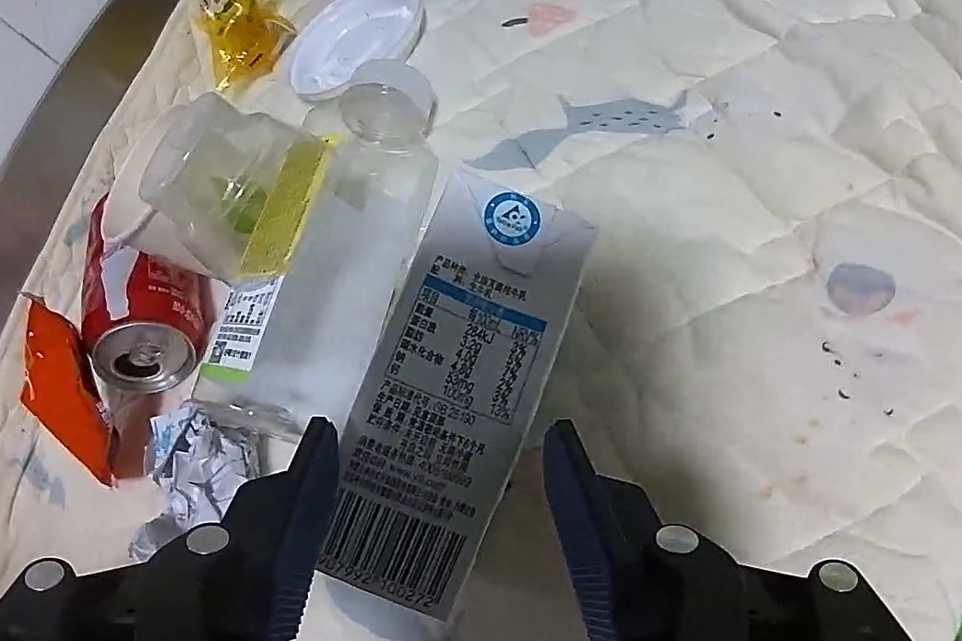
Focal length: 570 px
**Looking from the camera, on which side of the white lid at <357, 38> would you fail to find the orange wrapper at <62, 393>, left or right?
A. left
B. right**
B.

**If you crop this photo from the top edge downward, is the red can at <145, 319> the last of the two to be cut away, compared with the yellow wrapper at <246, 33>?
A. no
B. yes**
B.

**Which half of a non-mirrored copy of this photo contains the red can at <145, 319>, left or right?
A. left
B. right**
A.

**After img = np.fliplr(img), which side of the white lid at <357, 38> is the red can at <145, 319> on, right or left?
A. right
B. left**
A.

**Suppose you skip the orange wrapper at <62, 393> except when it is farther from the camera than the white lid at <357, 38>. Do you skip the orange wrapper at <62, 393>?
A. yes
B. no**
A.

